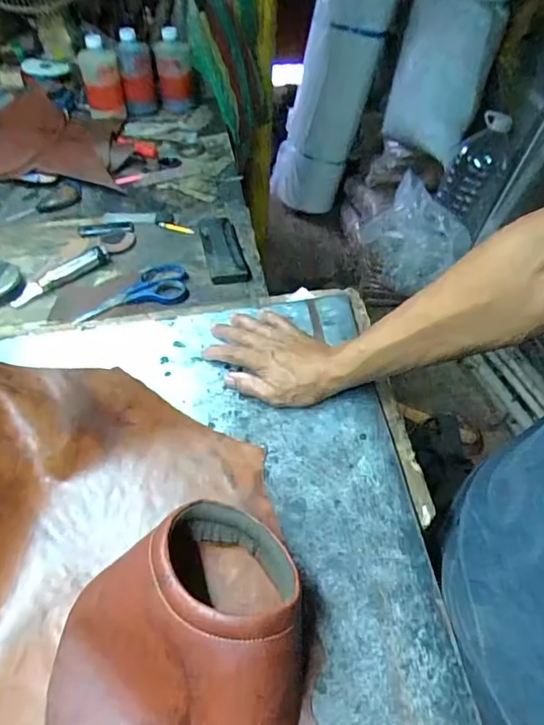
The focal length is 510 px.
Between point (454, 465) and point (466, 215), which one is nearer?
point (454, 465)

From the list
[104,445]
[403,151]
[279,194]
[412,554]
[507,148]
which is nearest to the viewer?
[412,554]

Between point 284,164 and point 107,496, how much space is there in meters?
2.23

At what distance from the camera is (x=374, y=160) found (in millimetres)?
1955

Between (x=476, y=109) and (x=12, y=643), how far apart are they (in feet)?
6.89

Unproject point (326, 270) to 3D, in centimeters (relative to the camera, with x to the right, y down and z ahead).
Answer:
(23.6, -40.1, 219.5)

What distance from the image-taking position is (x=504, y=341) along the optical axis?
39.3 centimetres

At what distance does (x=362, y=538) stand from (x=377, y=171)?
5.646 feet

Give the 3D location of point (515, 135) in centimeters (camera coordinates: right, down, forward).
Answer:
(75.7, -70.7, 157.6)

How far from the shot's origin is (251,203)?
5.192 feet

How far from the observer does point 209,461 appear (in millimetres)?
507

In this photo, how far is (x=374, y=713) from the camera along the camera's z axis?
37.9 cm

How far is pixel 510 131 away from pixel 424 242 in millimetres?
418

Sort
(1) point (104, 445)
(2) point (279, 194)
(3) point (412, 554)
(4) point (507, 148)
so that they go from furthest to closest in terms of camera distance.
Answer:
(2) point (279, 194) > (4) point (507, 148) > (1) point (104, 445) > (3) point (412, 554)

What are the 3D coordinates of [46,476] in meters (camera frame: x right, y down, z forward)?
(-0.212, 0.107, 0.477)

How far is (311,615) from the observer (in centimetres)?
41.9

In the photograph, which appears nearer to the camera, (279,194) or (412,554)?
(412,554)

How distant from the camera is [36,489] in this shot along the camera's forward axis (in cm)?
46.9

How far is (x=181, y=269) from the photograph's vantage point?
72.3 centimetres

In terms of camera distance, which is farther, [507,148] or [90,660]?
[507,148]

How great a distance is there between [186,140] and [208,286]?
18.34 inches

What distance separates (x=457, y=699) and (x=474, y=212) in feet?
5.27

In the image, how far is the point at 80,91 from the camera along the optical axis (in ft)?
3.38
